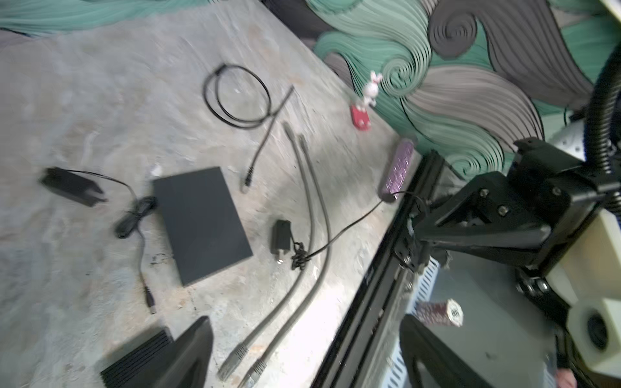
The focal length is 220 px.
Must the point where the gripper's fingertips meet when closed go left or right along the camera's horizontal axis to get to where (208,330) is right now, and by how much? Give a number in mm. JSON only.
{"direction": "left", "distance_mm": 39}

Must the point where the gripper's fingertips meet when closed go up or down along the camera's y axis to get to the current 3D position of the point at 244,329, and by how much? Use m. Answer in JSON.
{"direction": "down", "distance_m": 0.129}

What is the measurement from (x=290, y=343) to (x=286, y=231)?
0.530 feet

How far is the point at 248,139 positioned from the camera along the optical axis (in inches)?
17.99

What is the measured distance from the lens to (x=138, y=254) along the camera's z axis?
311mm

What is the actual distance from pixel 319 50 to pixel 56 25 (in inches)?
24.52

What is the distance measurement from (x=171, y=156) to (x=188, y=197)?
0.09 m

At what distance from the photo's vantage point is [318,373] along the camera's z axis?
13.63 inches

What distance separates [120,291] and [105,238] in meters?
0.07

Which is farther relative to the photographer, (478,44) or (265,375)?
(478,44)

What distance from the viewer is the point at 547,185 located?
0.503 ft

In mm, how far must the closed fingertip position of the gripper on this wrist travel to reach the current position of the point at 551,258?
210

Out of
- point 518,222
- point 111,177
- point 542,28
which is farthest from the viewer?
point 542,28

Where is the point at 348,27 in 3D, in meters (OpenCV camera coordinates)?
(0.127, -0.474, 0.643)

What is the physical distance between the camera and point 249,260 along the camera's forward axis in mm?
363

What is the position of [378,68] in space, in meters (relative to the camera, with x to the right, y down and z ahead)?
(0.222, -0.372, 0.661)

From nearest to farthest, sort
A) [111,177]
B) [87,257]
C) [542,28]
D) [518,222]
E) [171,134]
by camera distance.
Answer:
[518,222] < [87,257] < [111,177] < [171,134] < [542,28]

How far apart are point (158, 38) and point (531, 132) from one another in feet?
3.00

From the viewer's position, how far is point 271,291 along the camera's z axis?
0.36 m

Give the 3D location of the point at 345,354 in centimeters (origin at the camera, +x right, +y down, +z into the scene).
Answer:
(6.7, 24.4, 36.5)

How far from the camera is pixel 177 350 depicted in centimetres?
7.1

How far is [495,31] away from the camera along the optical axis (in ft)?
1.60

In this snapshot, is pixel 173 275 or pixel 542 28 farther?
pixel 542 28

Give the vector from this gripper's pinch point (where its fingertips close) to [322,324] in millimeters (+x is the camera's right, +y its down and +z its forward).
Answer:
(29, 146, 272)

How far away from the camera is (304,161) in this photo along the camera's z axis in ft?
1.60

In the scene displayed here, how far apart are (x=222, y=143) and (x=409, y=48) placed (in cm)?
55.1

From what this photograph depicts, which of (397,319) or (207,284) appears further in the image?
(397,319)
